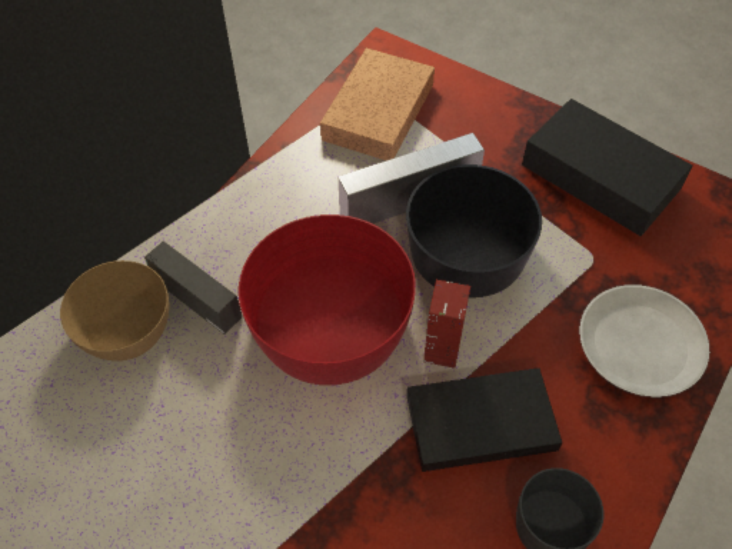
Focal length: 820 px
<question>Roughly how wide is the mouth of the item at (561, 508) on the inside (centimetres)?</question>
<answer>6.9</answer>
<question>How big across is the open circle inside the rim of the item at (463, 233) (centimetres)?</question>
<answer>13.8</answer>
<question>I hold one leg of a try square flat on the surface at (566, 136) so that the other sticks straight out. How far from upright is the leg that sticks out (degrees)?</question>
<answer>0</answer>
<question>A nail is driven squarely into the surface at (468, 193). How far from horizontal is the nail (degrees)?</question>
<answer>8</answer>
